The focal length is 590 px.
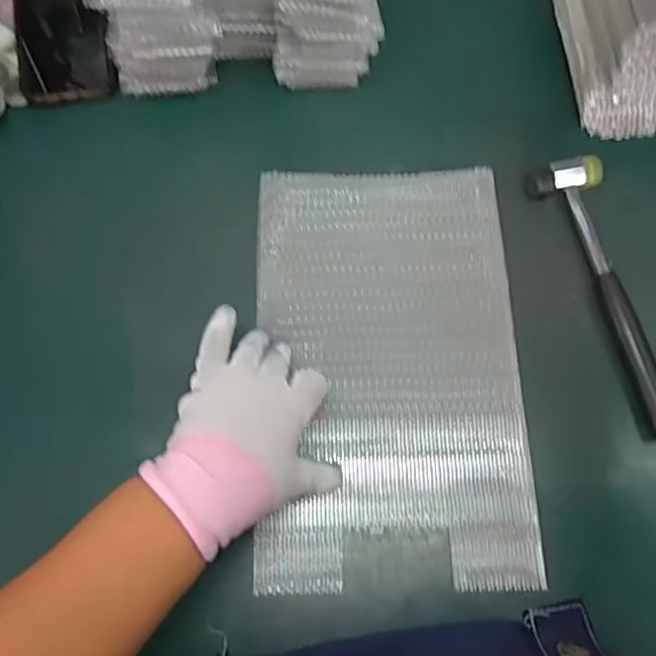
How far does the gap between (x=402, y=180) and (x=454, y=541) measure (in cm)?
29.4

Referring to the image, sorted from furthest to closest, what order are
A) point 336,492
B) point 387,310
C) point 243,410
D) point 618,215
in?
1. point 618,215
2. point 387,310
3. point 336,492
4. point 243,410

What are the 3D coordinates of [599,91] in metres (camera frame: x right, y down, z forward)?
(0.232, -0.203, 0.506)

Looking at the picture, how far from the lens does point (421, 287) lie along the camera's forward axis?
1.555 feet

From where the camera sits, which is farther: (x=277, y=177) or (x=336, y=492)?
(x=277, y=177)

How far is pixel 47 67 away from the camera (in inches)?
28.74

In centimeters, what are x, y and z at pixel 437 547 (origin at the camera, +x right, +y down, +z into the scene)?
(7.7, 15.5, 41.6)

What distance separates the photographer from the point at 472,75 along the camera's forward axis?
1.853 feet

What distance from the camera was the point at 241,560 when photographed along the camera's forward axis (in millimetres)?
406

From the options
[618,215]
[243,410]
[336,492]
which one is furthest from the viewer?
[618,215]

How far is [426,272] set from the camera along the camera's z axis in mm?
476

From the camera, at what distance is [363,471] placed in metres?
0.43

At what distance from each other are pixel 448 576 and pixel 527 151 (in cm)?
38.8

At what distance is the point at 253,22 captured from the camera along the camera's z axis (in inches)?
19.75

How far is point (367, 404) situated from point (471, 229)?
0.17 meters

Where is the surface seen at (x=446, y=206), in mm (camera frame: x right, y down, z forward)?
(100, -102, 497)

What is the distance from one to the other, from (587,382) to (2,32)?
61.5 cm

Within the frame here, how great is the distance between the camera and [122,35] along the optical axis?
0.45 metres

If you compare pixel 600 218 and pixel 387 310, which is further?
pixel 600 218

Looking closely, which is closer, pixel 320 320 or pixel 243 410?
pixel 243 410

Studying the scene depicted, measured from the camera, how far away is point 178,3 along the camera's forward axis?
0.43 m

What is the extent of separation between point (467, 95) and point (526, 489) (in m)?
0.37

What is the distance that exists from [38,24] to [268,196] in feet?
1.44
